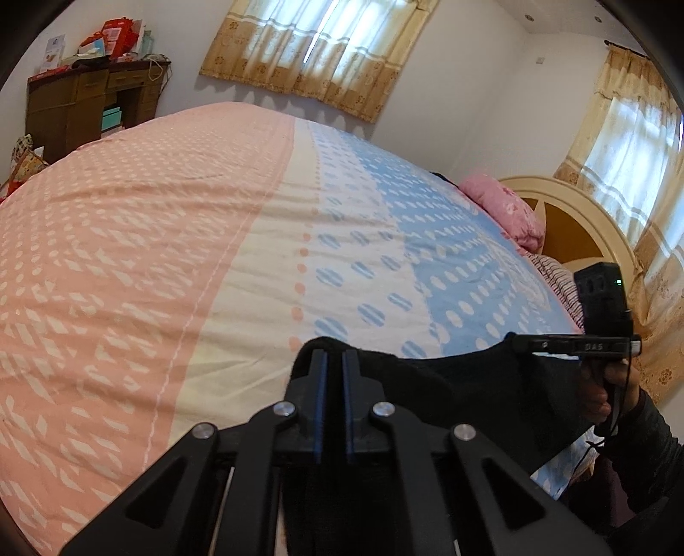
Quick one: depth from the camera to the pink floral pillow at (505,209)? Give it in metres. Roughly 1.122 metres.
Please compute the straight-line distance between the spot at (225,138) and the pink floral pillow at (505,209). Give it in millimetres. About 1325 millimetres, straight-line.
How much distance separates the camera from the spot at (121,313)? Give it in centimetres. It's roughly 12.7 centimetres from the lens.
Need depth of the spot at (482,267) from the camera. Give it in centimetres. 51.2 centimetres, roughly.
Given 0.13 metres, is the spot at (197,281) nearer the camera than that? No
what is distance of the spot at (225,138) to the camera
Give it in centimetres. I'd say 46.9 centimetres.
